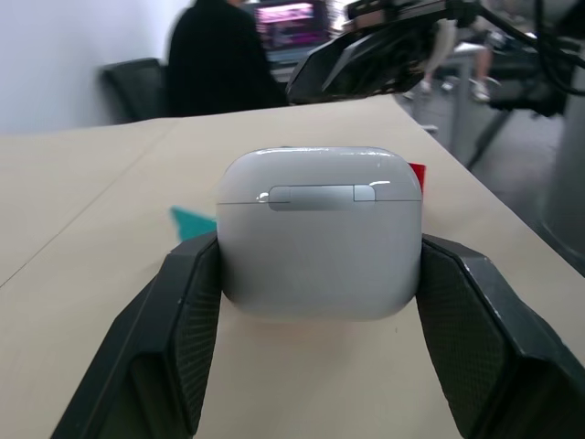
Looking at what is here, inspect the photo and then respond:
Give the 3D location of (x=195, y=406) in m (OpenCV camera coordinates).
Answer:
(-0.019, 0.036, 0.069)

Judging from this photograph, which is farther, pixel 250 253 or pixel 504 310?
pixel 250 253

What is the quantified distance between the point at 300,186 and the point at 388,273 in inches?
1.14

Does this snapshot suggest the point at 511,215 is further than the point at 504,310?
Yes

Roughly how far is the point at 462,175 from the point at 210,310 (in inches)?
14.06

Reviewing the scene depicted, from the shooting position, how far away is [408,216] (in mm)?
84

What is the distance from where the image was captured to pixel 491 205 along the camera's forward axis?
316 mm

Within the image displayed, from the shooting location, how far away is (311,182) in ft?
0.275

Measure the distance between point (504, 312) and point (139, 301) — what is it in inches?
2.58

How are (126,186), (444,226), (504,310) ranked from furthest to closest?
(126,186)
(444,226)
(504,310)

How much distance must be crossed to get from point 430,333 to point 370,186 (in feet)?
0.126

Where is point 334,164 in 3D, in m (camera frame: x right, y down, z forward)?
(0.010, -0.013, 0.084)

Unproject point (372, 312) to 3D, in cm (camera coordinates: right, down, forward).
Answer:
(1.9, 2.2, 8.5)

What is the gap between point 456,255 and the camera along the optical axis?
0.079 meters

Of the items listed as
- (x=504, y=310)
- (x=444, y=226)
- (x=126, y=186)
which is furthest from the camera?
(x=126, y=186)

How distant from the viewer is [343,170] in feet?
0.274

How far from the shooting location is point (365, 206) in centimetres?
8.3

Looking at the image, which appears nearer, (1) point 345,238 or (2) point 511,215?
(1) point 345,238

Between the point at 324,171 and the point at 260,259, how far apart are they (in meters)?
0.025

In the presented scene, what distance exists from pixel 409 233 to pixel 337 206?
0.72 inches

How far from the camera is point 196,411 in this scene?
0.227 feet

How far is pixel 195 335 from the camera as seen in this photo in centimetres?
7.0

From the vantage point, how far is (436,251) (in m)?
0.086
